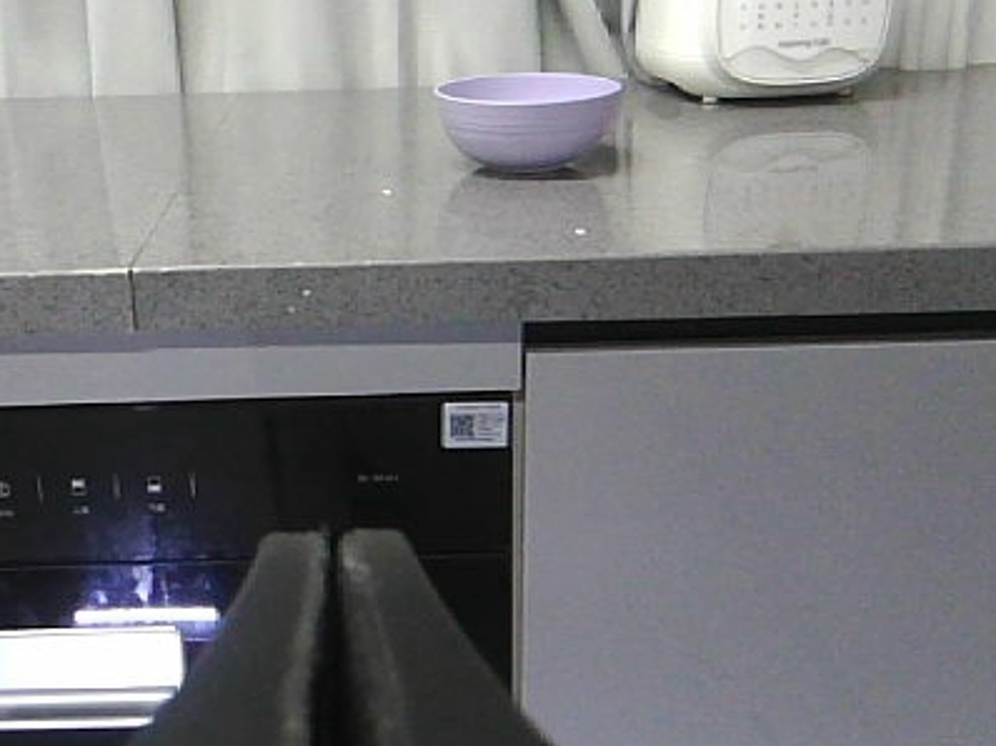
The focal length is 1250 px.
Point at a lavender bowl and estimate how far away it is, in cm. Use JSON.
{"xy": [514, 121], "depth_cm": 86.2}
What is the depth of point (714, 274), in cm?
71.2
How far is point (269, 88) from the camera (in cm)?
133.6
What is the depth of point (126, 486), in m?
0.783
